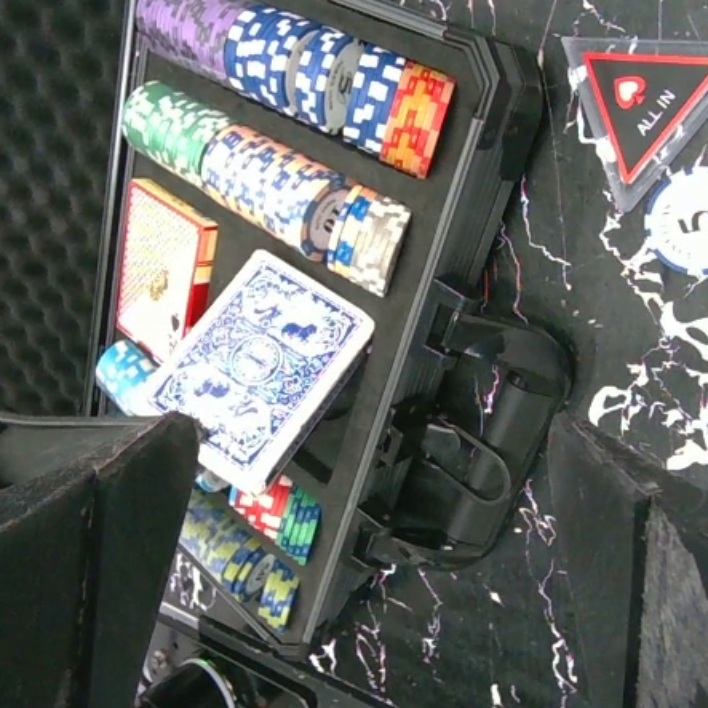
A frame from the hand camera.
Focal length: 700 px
- Exercise: find the lateral displacement from the fingertips to the black case seen at x=456, y=200.
A: left 29 mm
B: right 29 mm
- B
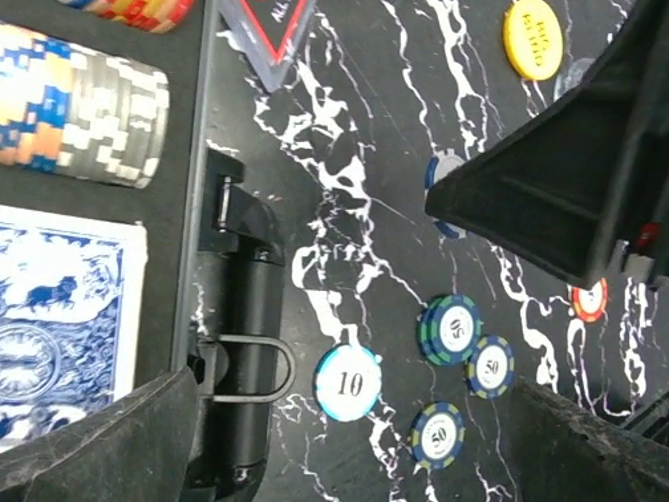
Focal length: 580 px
- Exercise: find the lateral displacement from the fingertips to the blue card deck seen at x=12, y=283.
A: right 96 mm
B: left 96 mm
- B
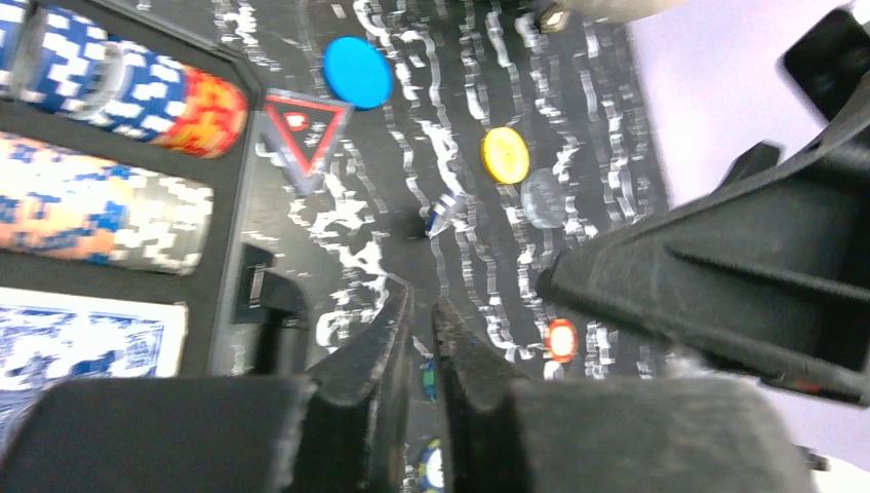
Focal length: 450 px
- Exercise: find the lateral displacement from the fingertips to the yellow round button seen at x=506, y=151.
A: right 72 mm
B: left 72 mm
- A
